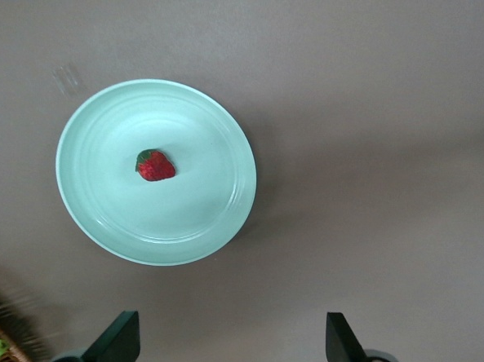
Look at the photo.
Tell me whether the jaws would still fall short of the strawberry once pushed 0.3 m along their axis. No.
What lateral offset do the fingertips have to make up to be aligned with the plate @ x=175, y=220? (in m) Use a full sentence. The left/right displacement of the plate relative to the tool tip is 0.079 m to the left.
Align with the strawberry: left or right? Use a full sentence. With the gripper as reference, the strawberry sits to the left.
how far forward must the claw go to be level with the plate
(in m) Use a full sentence. The approach depth from the fingertips to the plate is about 0.198 m.
